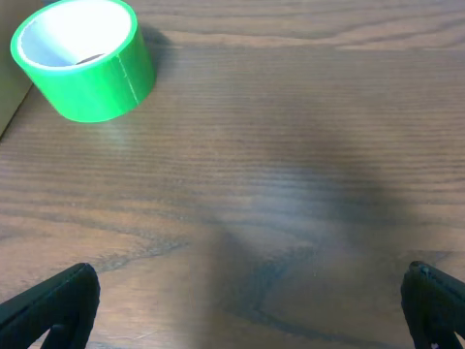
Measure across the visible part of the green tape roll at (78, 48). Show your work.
Actual span ≈ 8.0 cm
Opposite edges: (31, 78), (143, 40)
Span in pixels = sqrt((143 - 31)^2 + (78 - 40)^2) = 118 px
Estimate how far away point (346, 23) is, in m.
0.295
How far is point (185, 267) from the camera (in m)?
0.186
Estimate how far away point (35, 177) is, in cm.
21.9
